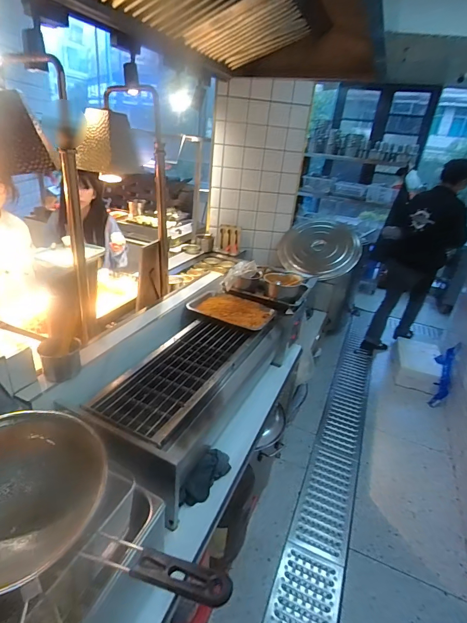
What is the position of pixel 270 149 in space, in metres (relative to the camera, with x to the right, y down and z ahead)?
(0.238, -1.038, 2.226)

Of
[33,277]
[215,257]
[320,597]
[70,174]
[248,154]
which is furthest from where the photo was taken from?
[215,257]

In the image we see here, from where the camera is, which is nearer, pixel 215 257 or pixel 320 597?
pixel 320 597

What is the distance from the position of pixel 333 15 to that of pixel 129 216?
6.029ft

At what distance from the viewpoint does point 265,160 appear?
7.463ft

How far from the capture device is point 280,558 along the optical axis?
4.690ft

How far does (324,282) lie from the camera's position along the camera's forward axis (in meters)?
2.40

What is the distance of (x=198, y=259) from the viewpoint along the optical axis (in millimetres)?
2509

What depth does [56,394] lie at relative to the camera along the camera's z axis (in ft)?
2.68

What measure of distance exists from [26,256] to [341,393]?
6.778 ft

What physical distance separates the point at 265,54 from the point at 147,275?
1338mm

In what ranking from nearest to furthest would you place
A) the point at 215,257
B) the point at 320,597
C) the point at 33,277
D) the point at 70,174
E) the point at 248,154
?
the point at 70,174 → the point at 320,597 → the point at 33,277 → the point at 248,154 → the point at 215,257

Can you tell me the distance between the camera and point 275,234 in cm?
253.6

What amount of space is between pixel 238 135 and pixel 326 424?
1.88m

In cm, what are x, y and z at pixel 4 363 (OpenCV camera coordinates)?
(-48.6, 10.9, 73.5)

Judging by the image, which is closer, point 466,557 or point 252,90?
point 466,557

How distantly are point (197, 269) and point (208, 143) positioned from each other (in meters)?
0.82

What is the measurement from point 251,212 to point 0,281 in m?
1.63

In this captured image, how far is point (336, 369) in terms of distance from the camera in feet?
8.72

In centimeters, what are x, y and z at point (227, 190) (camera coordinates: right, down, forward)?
(-4.5, -84.6, 243.0)

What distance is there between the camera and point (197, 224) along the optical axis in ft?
8.32

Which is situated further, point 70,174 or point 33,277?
point 33,277

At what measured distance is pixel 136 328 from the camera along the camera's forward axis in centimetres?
108.7
